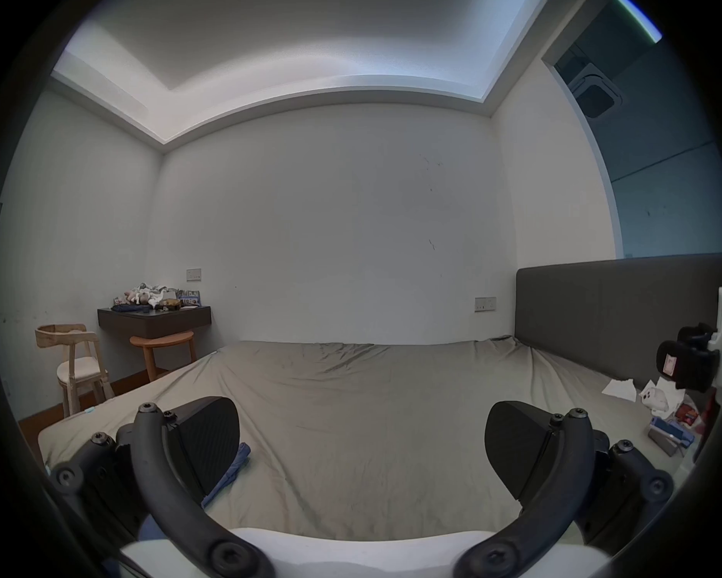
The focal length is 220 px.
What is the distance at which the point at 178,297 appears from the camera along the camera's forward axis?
128.5cm

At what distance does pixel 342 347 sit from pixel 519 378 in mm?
983

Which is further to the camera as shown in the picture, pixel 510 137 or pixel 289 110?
pixel 289 110

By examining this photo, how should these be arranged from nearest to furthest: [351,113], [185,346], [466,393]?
1. [466,393]
2. [185,346]
3. [351,113]

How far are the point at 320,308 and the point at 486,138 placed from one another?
6.174ft

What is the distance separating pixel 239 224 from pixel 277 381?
3.840 ft

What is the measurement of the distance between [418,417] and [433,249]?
106.4cm

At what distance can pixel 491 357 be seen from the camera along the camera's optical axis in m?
1.010

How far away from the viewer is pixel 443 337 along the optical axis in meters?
1.369

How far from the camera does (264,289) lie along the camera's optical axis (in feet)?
4.608

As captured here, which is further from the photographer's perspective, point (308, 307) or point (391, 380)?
point (308, 307)

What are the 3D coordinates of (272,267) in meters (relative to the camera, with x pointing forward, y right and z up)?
(1.399, -0.595, 0.149)

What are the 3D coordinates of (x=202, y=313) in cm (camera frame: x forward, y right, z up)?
(133.0, -116.6, -17.4)

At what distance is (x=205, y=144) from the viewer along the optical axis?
4.597ft

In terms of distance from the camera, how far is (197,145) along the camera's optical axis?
140.4 cm

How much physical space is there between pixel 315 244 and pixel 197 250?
1.015 m

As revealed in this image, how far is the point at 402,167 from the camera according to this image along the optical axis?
1359mm

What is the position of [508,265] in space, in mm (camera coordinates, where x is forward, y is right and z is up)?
(1344, 1058, 170)

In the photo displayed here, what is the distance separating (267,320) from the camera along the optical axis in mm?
1408

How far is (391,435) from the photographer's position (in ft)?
1.628

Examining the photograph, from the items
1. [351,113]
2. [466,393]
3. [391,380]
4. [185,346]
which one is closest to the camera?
[466,393]

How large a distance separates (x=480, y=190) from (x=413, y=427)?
61.44 inches

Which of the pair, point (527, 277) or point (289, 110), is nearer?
point (527, 277)
